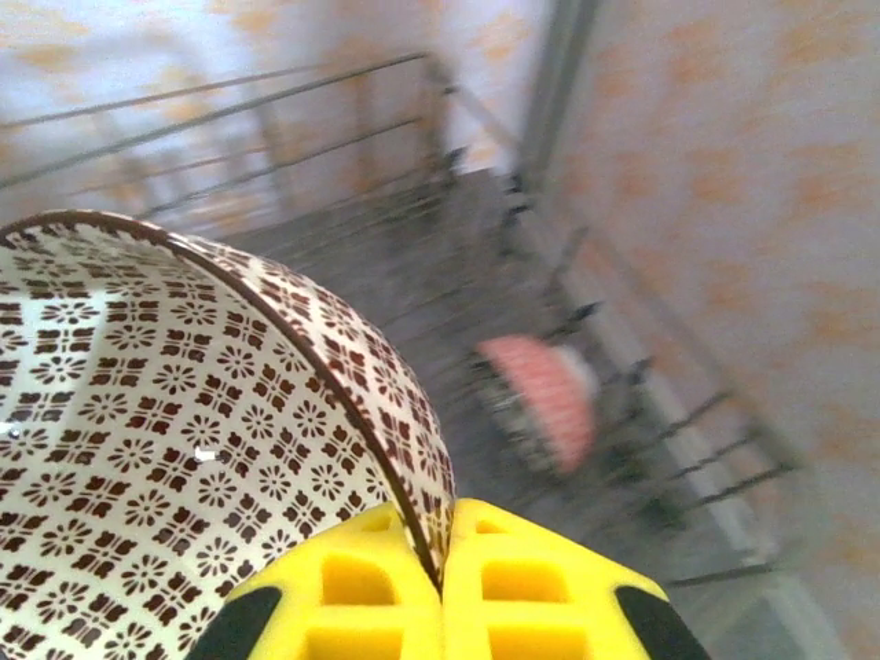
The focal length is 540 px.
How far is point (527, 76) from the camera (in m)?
0.548
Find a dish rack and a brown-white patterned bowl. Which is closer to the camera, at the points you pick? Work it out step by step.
Dish rack: pixel (692, 494), depth ≈ 45.4 cm
Brown-white patterned bowl: pixel (202, 411), depth ≈ 13.9 cm
Comparison: 13.9 < 45.4
Closer to the camera: brown-white patterned bowl
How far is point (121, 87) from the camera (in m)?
0.400
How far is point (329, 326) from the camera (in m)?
0.079
